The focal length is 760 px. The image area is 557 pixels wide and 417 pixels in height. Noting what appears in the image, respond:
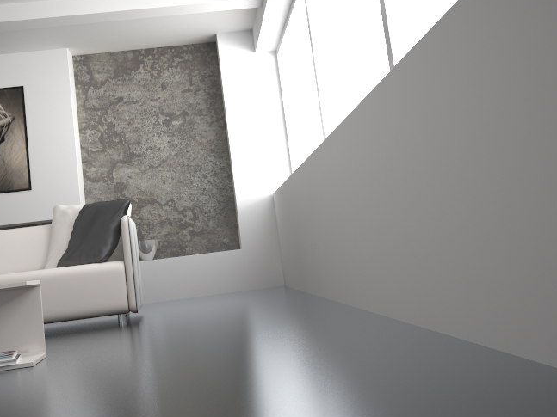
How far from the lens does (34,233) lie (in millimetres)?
5291

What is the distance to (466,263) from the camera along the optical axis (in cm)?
208

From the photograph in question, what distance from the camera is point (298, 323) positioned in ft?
10.7

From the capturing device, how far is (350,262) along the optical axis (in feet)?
12.2

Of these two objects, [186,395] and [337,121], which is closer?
[186,395]

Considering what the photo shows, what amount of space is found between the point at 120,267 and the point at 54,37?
302 centimetres

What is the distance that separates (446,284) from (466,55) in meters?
0.73

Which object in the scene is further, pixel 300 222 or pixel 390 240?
pixel 300 222

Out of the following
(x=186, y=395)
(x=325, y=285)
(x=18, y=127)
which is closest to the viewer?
(x=186, y=395)

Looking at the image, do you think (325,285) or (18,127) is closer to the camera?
(325,285)

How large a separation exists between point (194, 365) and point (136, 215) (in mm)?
5198

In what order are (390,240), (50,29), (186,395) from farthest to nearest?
1. (50,29)
2. (390,240)
3. (186,395)

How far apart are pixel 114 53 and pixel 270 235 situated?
2407 millimetres

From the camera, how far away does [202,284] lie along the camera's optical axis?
7126 mm

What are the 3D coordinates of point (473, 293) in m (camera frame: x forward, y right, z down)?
(2.06, 0.52, 0.22)

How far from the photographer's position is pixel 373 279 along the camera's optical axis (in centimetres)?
327

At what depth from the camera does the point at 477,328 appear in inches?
81.0

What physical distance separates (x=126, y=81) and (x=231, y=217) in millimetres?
1717

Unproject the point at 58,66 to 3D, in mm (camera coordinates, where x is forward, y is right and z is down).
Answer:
(7140, -2114, -1360)

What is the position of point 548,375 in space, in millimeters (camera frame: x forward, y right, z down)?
(1546, 534, 328)

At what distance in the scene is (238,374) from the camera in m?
2.05

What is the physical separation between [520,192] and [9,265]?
4255 millimetres

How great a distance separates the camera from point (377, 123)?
2.84 metres
